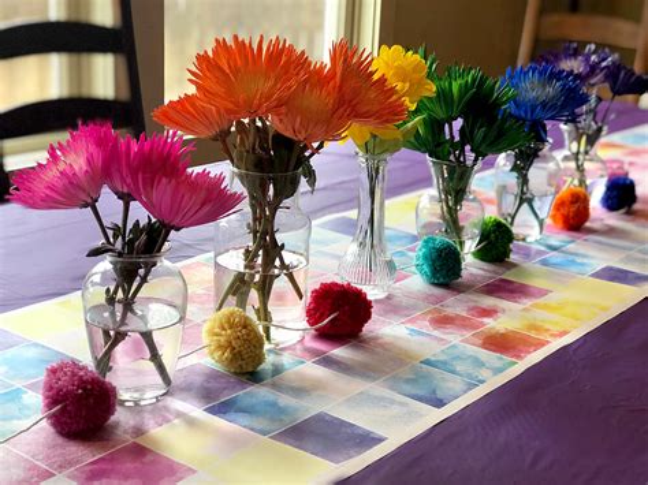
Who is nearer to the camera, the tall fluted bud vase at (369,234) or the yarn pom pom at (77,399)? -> yarn pom pom
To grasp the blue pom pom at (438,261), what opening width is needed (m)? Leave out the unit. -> 0.06
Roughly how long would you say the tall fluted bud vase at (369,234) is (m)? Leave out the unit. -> 0.16
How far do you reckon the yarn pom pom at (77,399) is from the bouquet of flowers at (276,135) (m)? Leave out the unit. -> 0.34
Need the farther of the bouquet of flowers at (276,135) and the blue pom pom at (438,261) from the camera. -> blue pom pom
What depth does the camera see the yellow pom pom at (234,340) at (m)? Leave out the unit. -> 1.66
